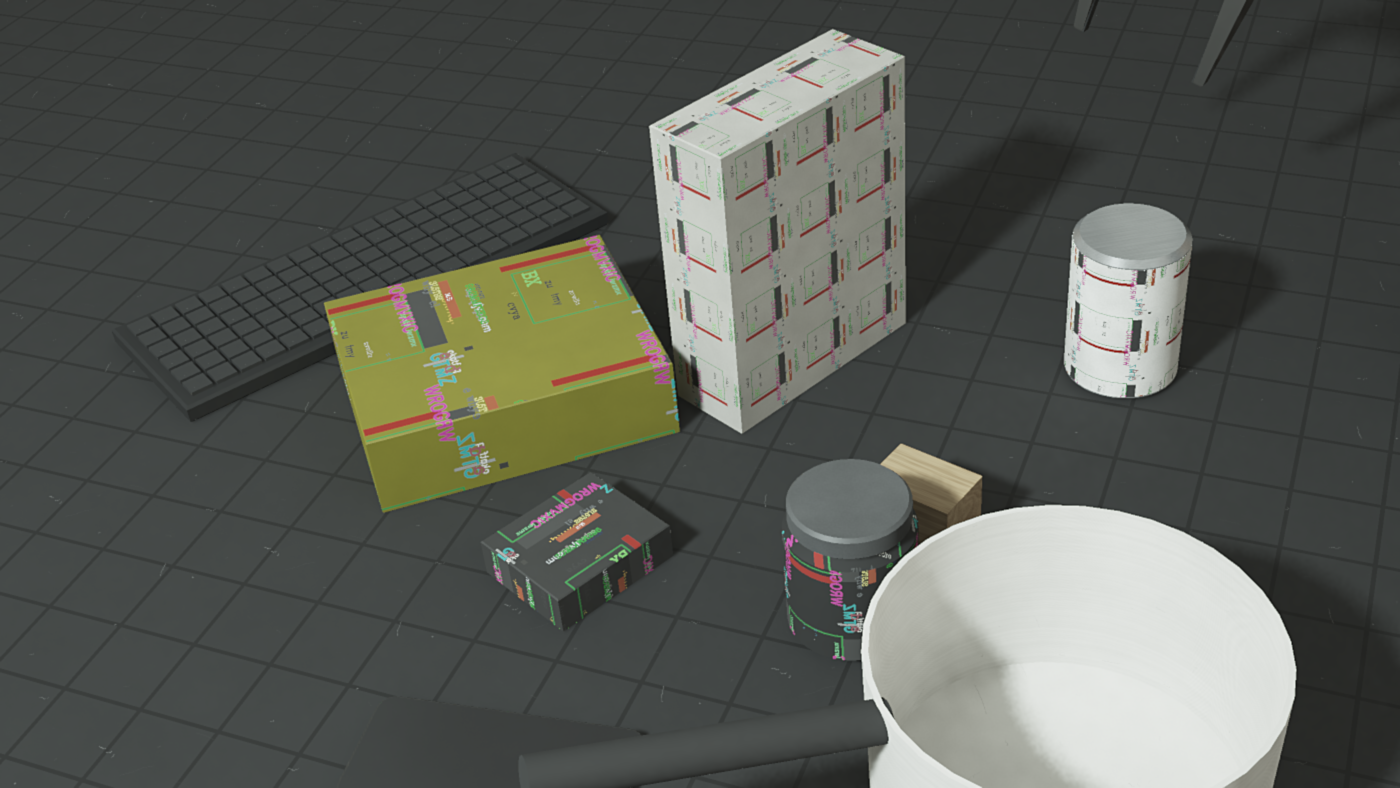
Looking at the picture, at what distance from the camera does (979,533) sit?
89.7 cm

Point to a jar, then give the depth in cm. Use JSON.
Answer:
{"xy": [842, 549], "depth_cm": 92.2}

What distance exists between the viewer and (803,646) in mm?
989

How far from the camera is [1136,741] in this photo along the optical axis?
2.990 feet

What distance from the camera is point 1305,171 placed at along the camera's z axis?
1344 millimetres

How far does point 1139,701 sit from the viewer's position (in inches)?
36.72

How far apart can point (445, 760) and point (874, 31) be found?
2.930 feet

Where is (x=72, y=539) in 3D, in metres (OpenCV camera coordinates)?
(-0.402, 0.093, 1.111)

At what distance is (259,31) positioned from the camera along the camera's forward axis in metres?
1.686

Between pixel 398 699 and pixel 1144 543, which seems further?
pixel 398 699

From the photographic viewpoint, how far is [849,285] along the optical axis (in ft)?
3.802

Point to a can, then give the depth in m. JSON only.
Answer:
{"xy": [1126, 300], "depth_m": 1.089}

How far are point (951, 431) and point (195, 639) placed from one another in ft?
1.607

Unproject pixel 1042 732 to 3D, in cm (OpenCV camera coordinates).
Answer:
(18.2, 18.0, 92.1)

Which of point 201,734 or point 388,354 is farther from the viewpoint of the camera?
point 388,354

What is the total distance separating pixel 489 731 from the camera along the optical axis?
945 mm

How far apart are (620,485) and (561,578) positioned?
0.117 m

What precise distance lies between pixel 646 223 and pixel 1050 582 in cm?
54.3
